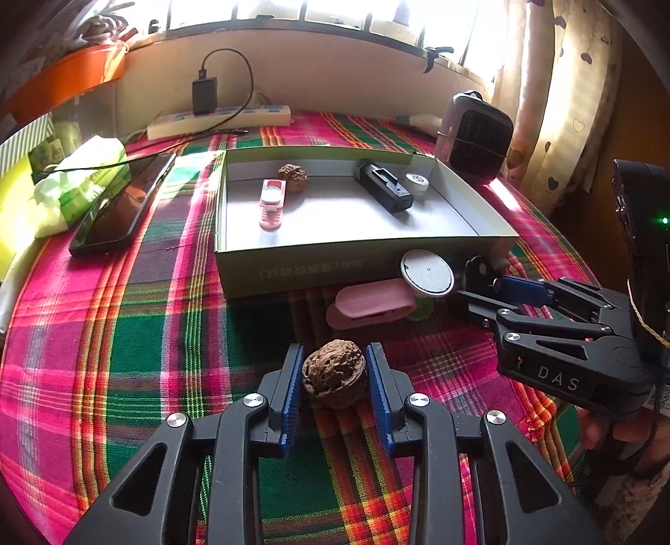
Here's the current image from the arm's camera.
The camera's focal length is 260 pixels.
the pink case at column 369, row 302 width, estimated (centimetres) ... 2.2
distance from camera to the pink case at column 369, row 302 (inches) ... 5.1
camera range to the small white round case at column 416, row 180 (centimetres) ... 24.5
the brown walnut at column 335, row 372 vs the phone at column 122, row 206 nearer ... brown walnut
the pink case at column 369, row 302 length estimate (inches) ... 1.9
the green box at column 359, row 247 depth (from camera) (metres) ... 0.137
